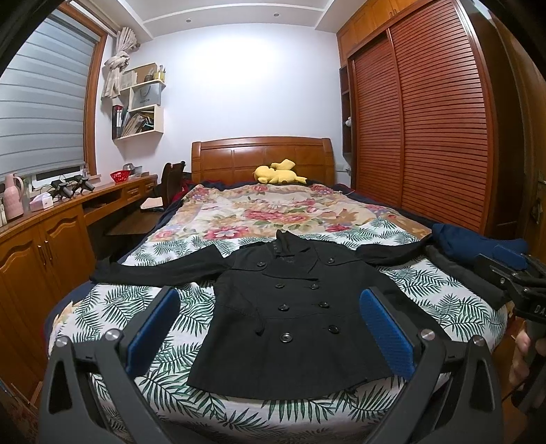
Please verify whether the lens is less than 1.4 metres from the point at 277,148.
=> No.
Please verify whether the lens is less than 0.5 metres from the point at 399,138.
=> No.
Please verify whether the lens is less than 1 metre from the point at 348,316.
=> Yes.
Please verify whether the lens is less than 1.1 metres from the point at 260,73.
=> No.
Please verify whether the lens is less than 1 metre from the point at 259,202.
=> No.
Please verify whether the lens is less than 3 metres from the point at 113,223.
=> Yes.
